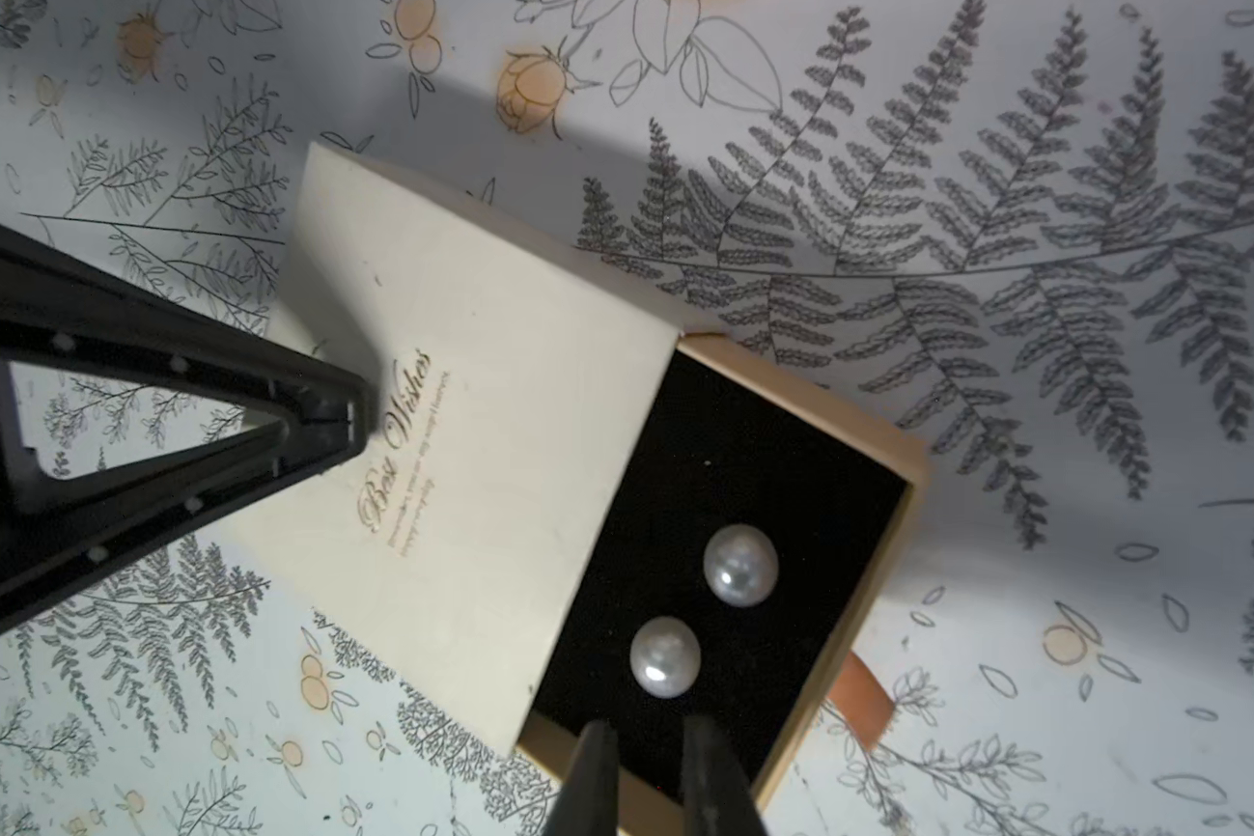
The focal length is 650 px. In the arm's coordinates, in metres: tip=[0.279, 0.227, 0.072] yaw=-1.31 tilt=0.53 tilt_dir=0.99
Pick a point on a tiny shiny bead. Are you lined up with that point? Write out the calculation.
Tiny shiny bead: pixel (663, 654)
Going straight down, the gripper lands at: (702, 668)
Error right in the image: about -0.007 m
Error up in the image: about 0.002 m
Image right, in the arm's axes = (cos(yaw), sin(yaw)) = (cos(-1.31), sin(-1.31)) = (0.258, -0.966)
Image up, in the arm's axes = (-sin(yaw), cos(yaw)) = (0.966, 0.258)
Move = error right * image right + error up * image up = -0.007 * (0.258, -0.966) + 0.002 * (0.966, 0.258) = (0.000, 0.007) m
Target = tip + move = (0.279, 0.227) + (0.000, 0.007) = (0.279, 0.234) m
Distance to move = sqrt(0.000^2 + 0.007^2) = 0.007 m
Lined up (within 0.02 m)? 0.007 < 0.02, so yes
